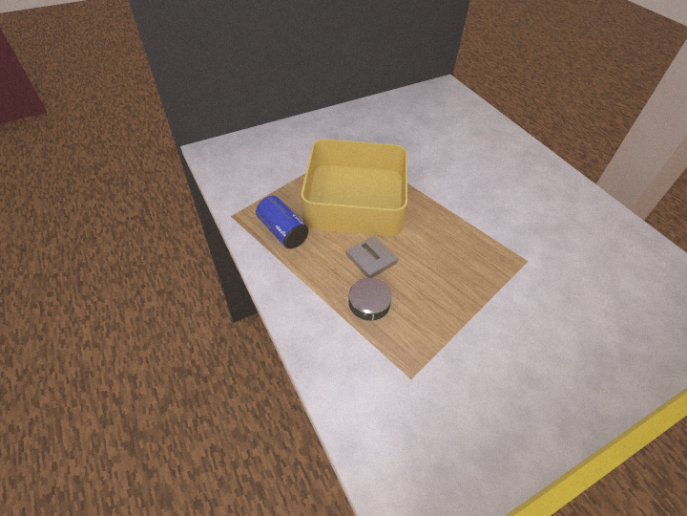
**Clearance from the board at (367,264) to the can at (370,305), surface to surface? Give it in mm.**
18

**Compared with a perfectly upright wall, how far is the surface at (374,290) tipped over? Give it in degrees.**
90

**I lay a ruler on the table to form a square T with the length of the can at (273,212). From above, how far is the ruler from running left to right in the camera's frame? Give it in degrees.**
41

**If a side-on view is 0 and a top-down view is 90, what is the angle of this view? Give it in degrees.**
51

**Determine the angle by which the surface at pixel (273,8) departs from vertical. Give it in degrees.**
0

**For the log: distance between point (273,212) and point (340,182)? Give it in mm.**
234

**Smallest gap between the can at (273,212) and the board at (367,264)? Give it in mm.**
93

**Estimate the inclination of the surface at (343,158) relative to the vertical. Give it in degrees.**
0

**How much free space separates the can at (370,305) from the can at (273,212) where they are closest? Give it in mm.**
168

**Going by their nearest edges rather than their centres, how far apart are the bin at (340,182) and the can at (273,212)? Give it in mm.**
20

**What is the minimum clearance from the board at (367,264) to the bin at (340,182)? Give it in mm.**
15

